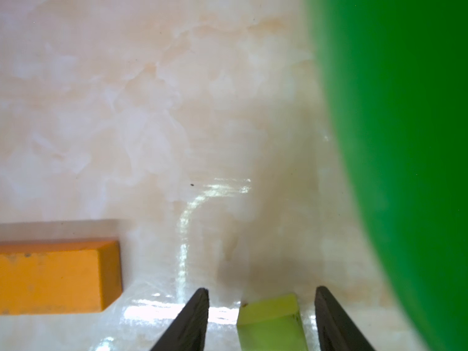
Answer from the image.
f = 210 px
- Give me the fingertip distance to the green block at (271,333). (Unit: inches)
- About 0.5 inches straight-line.
